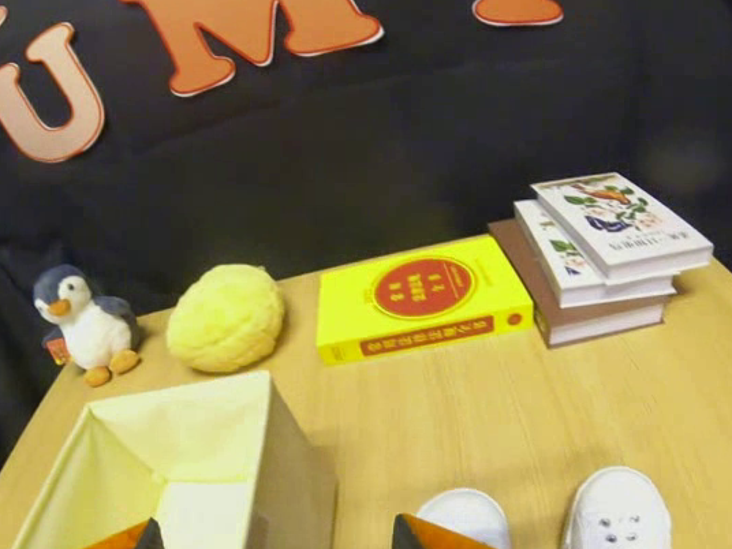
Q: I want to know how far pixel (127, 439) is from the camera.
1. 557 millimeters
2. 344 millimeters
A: 2
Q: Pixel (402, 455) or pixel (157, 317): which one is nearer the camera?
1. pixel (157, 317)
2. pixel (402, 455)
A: 2
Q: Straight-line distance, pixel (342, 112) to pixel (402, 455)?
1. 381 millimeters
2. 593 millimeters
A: 2
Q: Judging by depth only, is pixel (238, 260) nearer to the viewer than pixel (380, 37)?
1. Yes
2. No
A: 2
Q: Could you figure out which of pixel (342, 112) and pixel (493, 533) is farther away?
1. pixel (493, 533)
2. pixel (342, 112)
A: 2
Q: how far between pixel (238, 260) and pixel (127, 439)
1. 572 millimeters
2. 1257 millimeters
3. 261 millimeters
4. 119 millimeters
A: 1
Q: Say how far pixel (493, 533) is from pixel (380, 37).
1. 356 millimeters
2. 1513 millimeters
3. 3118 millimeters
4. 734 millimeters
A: 4
